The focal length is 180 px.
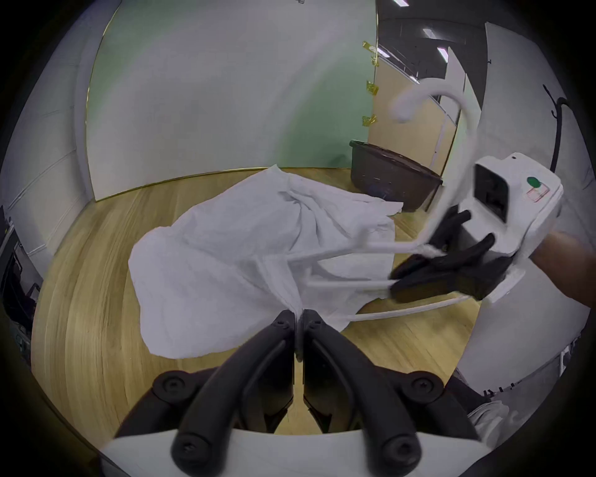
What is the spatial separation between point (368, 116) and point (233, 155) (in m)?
0.657

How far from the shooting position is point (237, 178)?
51.1 cm

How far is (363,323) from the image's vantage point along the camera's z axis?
22.1cm

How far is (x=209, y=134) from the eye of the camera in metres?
0.449

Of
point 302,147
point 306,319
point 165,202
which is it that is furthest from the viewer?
point 302,147

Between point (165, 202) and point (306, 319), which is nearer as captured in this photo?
point (306, 319)

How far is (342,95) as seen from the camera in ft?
1.832

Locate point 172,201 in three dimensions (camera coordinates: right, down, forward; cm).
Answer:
(-31.9, -9.5, 36.9)

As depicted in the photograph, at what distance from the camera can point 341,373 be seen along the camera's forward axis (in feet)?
0.178

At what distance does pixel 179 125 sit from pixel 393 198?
702 millimetres

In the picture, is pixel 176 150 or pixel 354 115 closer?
pixel 176 150

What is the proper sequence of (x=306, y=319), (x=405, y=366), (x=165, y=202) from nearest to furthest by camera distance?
(x=306, y=319)
(x=405, y=366)
(x=165, y=202)

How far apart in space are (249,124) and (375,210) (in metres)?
0.471

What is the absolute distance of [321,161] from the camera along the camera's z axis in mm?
694

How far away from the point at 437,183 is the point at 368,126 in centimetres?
48.6

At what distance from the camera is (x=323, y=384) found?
0.065 m

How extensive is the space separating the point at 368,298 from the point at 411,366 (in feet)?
0.401

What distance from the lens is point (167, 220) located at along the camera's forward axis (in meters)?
0.311

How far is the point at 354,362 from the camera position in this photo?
2.26 inches

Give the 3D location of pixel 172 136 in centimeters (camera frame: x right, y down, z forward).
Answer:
(-39.2, -32.1, 39.8)

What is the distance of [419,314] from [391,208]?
336mm

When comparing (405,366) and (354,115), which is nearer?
(405,366)

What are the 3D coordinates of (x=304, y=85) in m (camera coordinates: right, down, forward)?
(0.020, -0.547, 0.474)
